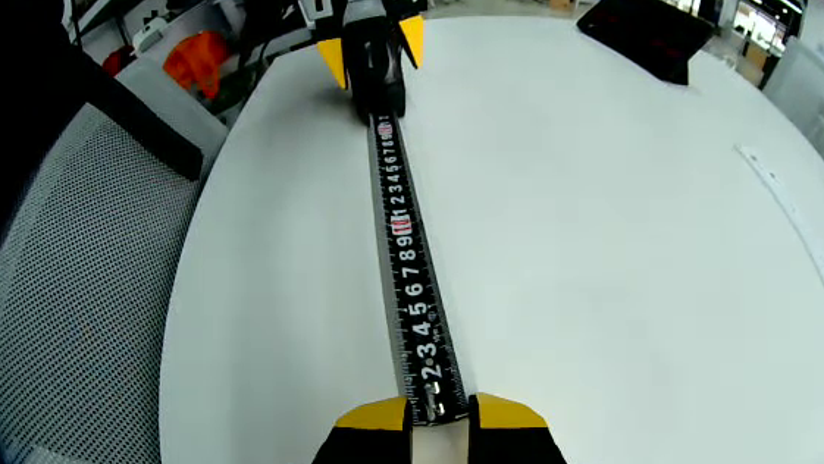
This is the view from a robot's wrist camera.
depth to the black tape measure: 131 mm
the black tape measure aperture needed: 25 mm
